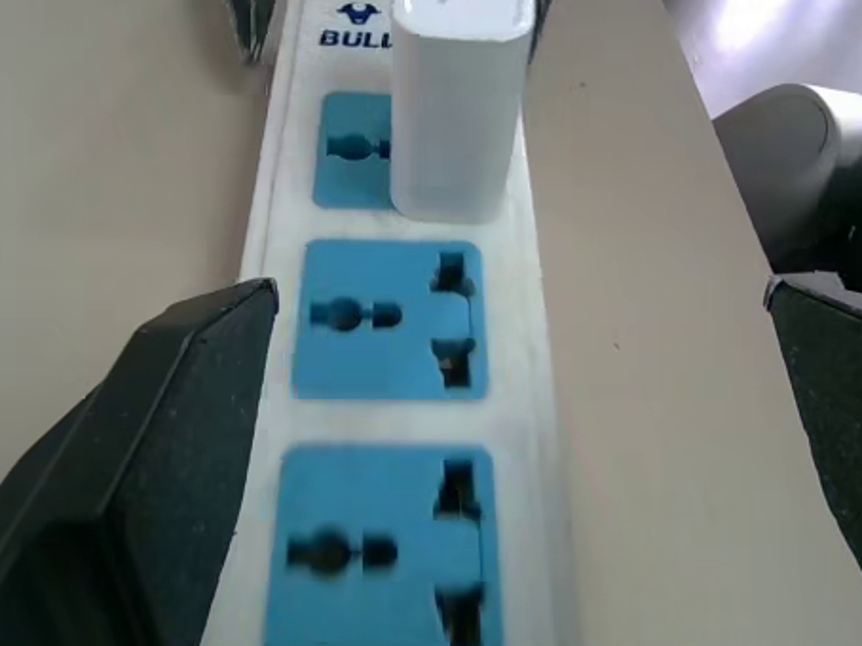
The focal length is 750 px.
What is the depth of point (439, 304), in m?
0.15
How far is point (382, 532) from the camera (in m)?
0.12
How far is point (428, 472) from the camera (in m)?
0.12
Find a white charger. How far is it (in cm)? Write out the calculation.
Pixel: (462, 59)
Endpoints: (392, 63), (526, 63)
Size in pixels = 526 - 392 = 134 px
Actual size ≈ 2.3 cm
Depth = focal length × actual size / size in pixels = 750 × 2.3 / 134 = 12.9 cm
